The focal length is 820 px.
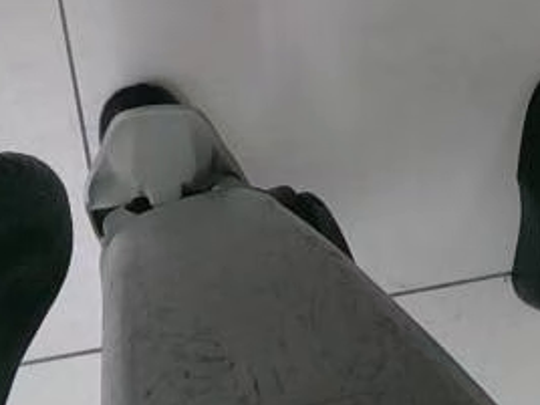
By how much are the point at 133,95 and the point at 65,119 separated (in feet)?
0.171

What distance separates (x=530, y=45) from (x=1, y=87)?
15.66 inches

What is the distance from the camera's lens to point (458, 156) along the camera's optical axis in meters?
0.633

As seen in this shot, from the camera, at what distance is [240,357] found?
14.9 centimetres

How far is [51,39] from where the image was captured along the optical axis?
0.574m

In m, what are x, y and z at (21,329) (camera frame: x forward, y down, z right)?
(0.092, 0.014, -0.028)

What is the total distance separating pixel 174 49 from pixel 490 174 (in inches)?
10.34

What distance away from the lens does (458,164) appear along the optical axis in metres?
0.634

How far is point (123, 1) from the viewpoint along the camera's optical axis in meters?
0.577

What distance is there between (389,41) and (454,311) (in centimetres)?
22.9

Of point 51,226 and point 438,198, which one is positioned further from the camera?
point 438,198

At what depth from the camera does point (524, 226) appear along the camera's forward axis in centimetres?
65.8

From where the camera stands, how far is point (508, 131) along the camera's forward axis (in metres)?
0.638

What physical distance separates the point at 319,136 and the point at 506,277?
20.3cm

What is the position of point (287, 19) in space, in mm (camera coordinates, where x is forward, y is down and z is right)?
(595, -135, 12)

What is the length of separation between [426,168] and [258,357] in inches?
19.73

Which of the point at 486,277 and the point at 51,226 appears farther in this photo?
the point at 486,277

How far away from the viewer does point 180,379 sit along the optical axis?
14.6cm

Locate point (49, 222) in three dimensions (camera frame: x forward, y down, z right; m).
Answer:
(0.098, 0.002, -0.027)

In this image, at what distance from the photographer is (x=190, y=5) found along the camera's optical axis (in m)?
0.584
